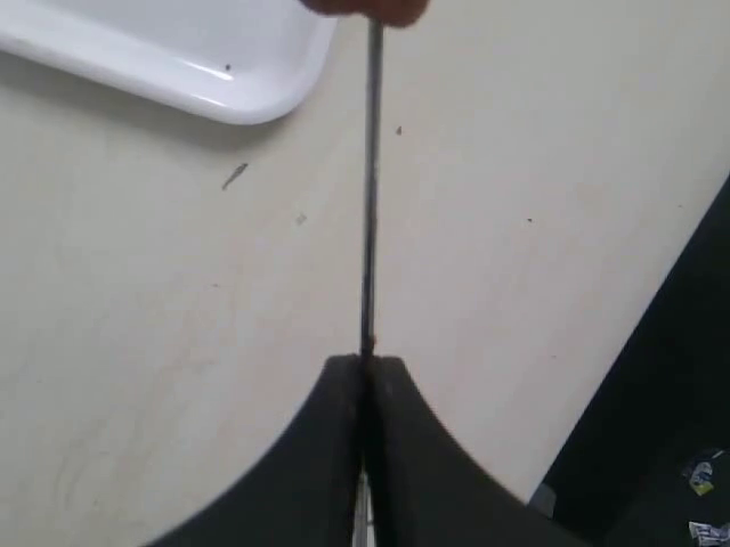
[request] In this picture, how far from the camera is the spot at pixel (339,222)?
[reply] It's roughly 0.234 meters from the lens.
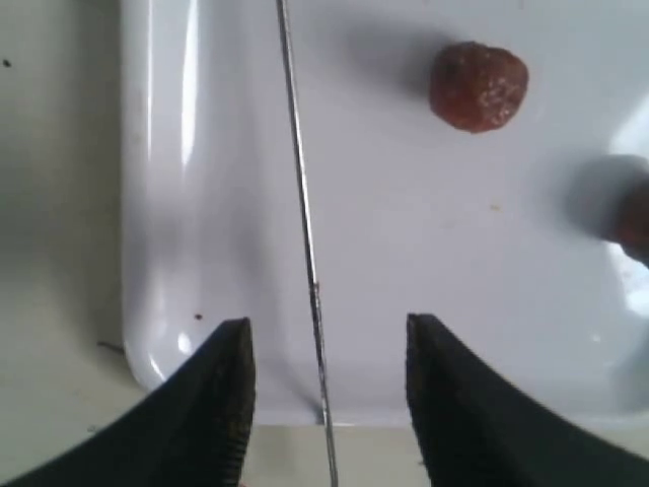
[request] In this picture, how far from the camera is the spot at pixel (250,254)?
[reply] It's roughly 0.138 meters from the lens.
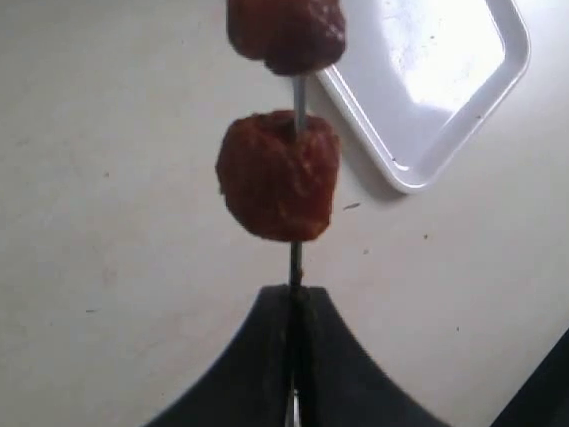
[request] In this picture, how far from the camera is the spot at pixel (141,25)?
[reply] It's roughly 0.242 meters from the lens.
